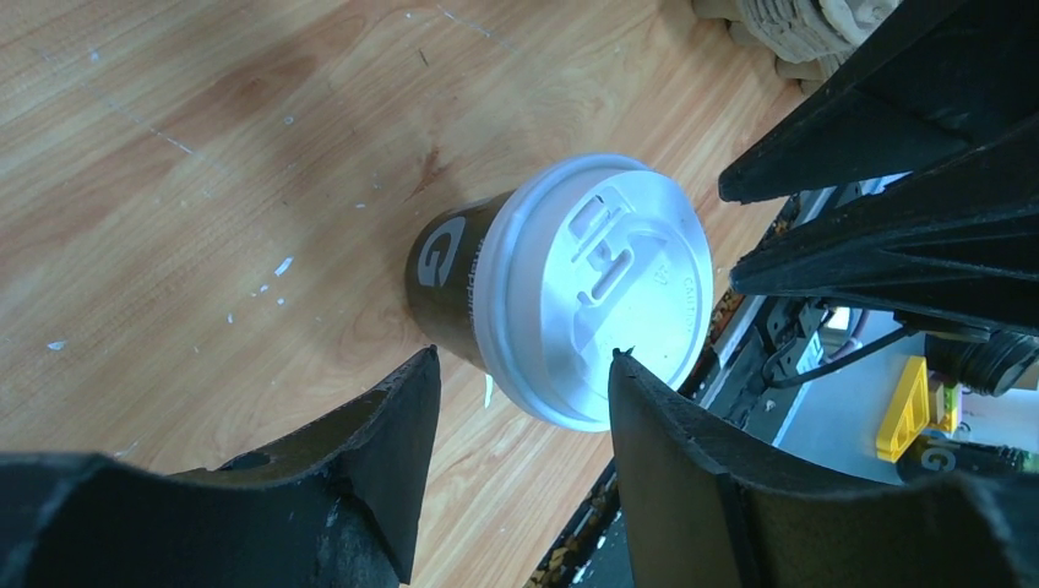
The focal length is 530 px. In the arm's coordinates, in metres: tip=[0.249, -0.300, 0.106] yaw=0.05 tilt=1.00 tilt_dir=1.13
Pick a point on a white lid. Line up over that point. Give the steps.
White lid: pixel (593, 287)
Spot straight below the gripper: (524, 360)
Error right in the image ≈ 0.019 m
Error up in the image ≈ 0.021 m
Image right, in the arm's axes = (cos(yaw), sin(yaw)) = (cos(0.05), sin(0.05)) = (0.999, 0.050)
Image up, in the arm's axes = (-sin(yaw), cos(yaw)) = (-0.050, 0.999)
Move = error right × image right + error up × image up = 0.019 × (0.999, 0.050) + 0.021 × (-0.050, 0.999) = (0.018, 0.022) m
Goal = tip + move = (0.249, -0.300) + (0.018, 0.022) = (0.267, -0.278) m
Length of the move = √(0.018² + 0.022²) = 0.028 m
Lined up before the move (within 0.02 m)? 0.028 ≥ 0.02, so no
